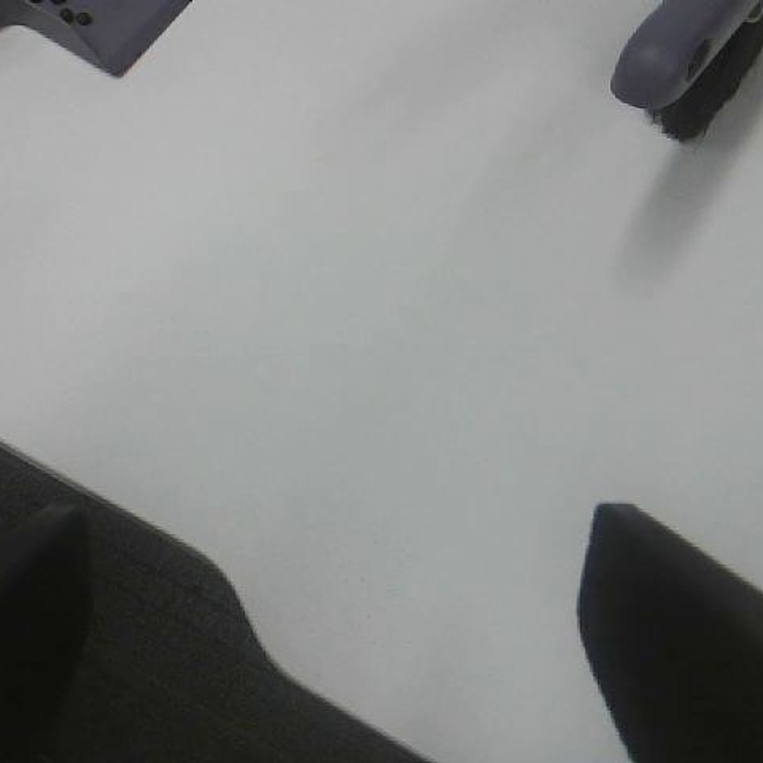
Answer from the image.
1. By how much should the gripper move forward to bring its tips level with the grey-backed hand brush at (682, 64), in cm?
22.1 cm.
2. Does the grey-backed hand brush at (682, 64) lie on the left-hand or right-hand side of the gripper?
Right.
